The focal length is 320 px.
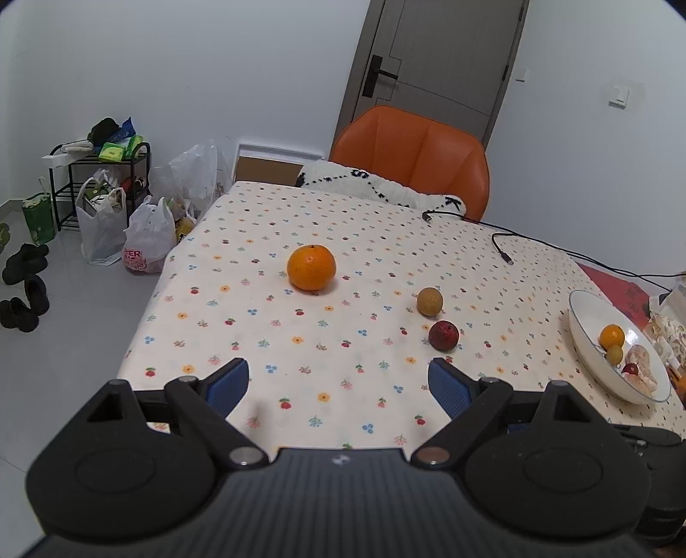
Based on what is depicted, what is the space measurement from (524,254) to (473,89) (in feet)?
4.721

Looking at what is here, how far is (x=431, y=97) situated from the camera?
1448 millimetres

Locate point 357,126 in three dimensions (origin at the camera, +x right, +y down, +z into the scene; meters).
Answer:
(0.048, -0.475, 0.861)

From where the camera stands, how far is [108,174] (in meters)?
1.239

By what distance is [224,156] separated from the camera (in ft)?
4.892

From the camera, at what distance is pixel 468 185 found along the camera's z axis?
2.744 ft

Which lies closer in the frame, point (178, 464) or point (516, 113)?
point (178, 464)

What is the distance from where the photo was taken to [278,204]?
0.423 meters

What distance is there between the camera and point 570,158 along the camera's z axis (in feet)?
3.351

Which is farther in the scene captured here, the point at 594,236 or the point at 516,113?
the point at 516,113

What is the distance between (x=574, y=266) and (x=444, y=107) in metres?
1.315

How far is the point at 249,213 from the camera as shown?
1.239 feet

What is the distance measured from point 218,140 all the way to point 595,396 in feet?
5.782

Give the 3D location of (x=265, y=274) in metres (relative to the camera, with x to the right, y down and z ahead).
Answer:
(-0.068, -0.012, 0.284)

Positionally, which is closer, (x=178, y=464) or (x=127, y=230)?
(x=178, y=464)

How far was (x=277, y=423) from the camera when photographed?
0.172 meters

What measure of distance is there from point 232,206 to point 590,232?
4.062 ft

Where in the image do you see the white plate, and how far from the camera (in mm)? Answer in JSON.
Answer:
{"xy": [600, 360], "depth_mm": 241}
